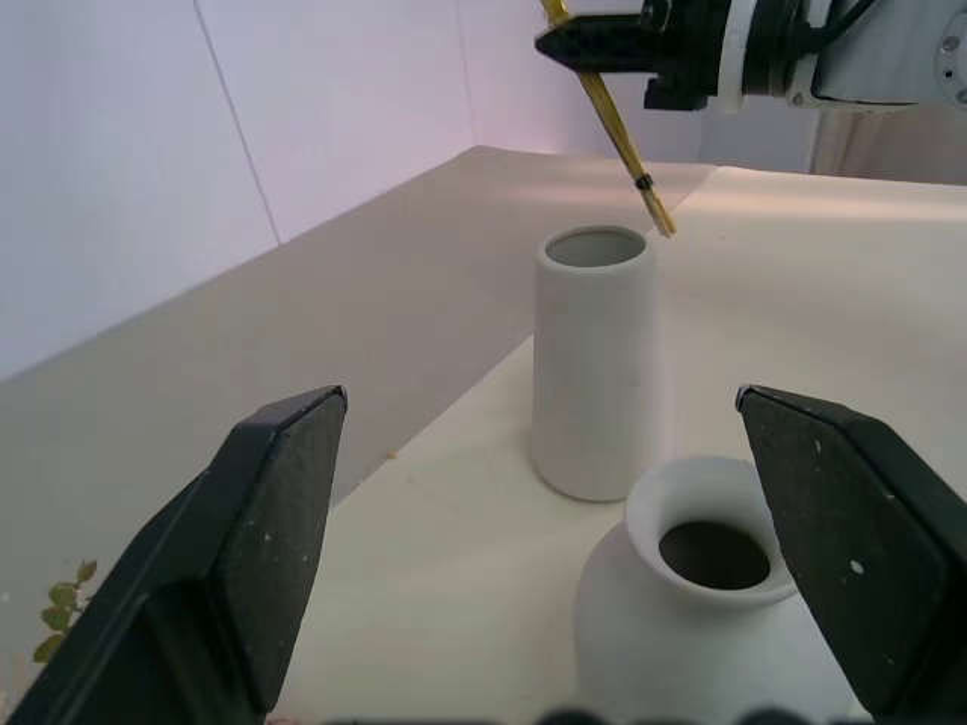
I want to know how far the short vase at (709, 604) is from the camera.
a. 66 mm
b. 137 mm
b. 137 mm
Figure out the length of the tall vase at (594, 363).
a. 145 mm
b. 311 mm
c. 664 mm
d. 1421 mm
a. 145 mm
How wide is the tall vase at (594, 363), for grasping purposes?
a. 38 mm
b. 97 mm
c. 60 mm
c. 60 mm
